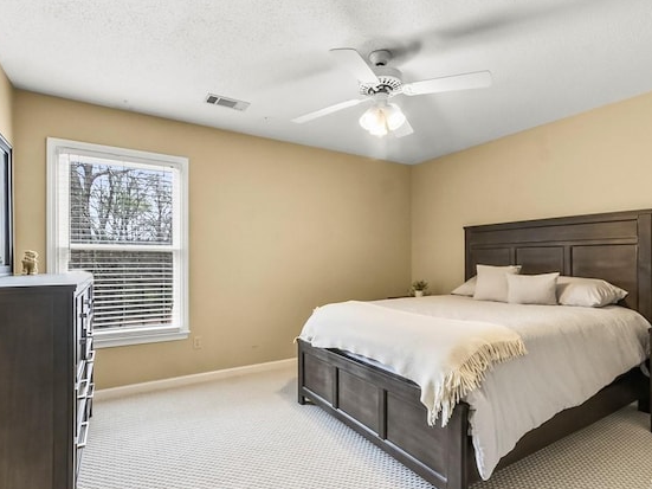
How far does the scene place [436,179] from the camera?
508 cm

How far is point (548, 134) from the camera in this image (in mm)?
3813

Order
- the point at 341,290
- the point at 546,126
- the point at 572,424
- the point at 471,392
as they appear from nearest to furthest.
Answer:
the point at 471,392 < the point at 572,424 < the point at 546,126 < the point at 341,290

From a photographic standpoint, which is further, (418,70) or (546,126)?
(546,126)

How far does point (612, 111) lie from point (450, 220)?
6.57 ft

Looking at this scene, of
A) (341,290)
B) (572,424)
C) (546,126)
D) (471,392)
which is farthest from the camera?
(341,290)

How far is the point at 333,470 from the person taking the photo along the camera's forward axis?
2.23 m

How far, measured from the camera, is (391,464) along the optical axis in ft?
7.49

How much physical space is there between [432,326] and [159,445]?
1990 millimetres

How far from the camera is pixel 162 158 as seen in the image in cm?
364

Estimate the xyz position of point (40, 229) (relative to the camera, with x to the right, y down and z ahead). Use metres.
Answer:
(-2.36, -0.13, 3.12)

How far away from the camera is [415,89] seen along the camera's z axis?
7.73 feet

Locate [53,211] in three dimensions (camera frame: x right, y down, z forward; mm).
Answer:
(-2281, -277, 3161)

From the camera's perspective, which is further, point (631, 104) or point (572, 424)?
point (631, 104)

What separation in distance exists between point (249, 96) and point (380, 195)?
8.19 feet

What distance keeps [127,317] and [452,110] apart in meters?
3.56

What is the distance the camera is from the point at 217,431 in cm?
274

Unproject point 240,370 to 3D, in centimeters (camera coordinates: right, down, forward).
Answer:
(-92, 135, 403)

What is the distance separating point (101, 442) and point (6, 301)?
1.53 m

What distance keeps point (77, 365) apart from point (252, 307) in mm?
2370

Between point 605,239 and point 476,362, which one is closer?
point 476,362

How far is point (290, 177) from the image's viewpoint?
14.5ft

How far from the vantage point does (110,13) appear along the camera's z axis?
209 centimetres
